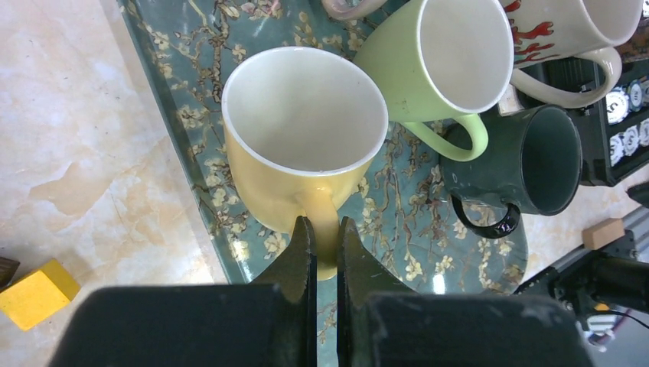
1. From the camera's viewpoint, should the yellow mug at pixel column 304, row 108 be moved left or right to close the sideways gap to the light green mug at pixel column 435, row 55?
right
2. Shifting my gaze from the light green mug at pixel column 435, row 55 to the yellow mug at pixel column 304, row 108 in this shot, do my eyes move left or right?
left
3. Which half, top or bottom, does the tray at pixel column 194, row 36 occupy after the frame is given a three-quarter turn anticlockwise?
top
